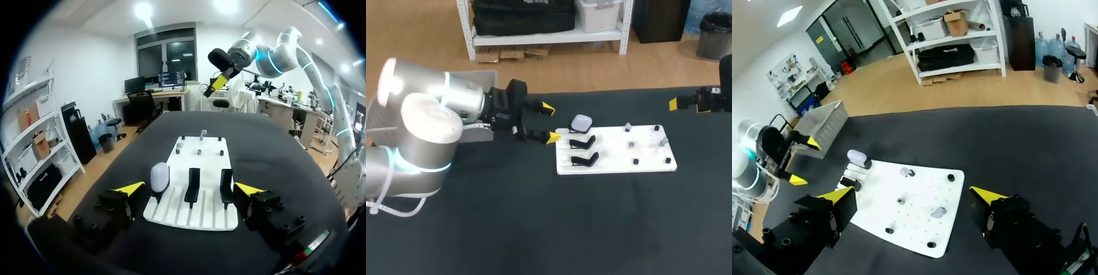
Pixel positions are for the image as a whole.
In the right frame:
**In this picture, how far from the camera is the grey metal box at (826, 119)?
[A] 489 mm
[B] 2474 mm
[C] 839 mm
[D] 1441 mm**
[A] 489 mm

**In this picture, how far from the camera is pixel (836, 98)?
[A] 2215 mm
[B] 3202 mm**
[B] 3202 mm

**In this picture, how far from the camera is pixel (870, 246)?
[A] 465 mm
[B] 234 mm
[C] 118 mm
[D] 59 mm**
[B] 234 mm

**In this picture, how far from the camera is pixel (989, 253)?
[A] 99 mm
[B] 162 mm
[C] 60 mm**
[B] 162 mm

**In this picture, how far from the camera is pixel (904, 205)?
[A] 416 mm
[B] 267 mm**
[B] 267 mm

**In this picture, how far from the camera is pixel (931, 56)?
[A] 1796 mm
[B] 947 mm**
[A] 1796 mm

